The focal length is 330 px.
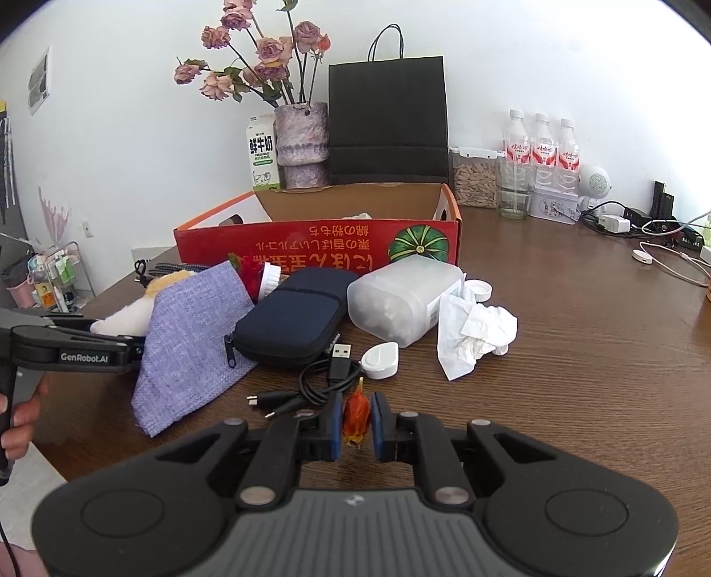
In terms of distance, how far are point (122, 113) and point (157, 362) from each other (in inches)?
50.38

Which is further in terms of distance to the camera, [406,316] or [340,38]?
[340,38]

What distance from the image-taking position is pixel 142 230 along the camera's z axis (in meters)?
1.094

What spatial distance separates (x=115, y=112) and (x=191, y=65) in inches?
26.10

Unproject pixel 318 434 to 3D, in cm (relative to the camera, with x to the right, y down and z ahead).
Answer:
(-1.1, 3.3, 9.3)

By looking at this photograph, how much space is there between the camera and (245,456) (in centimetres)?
8.0

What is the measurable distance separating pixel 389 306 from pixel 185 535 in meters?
0.211

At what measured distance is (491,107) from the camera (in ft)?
1.940

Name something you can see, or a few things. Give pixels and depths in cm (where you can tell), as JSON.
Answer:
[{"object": "black USB cable", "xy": [311, 386]}, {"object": "navy zip case", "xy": [289, 320], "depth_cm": 23.9}, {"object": "frosted plastic tub", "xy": [405, 298], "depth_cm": 23.5}, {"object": "small dried orange flower bud", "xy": [357, 416], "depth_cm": 12.8}, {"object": "purple fabric pouch", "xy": [191, 329], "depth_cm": 22.8}, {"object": "white round lid", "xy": [380, 361], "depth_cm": 22.2}]

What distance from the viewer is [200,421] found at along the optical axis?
198mm

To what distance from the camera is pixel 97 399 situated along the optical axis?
0.694 ft

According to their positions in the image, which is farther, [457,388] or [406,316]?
[406,316]

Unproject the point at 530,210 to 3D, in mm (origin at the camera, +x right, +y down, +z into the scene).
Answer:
(353, -223, 577)

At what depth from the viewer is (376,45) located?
1.853 feet

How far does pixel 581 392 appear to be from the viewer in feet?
0.631

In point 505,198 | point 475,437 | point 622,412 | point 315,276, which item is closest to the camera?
point 475,437

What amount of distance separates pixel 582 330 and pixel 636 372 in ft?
0.225

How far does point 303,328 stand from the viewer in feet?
0.758
